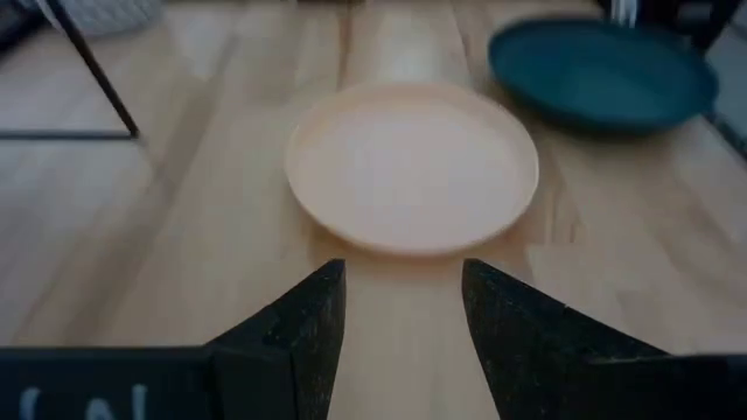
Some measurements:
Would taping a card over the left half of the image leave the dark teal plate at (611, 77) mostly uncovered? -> Yes.
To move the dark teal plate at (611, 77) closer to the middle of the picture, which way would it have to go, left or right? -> Left.
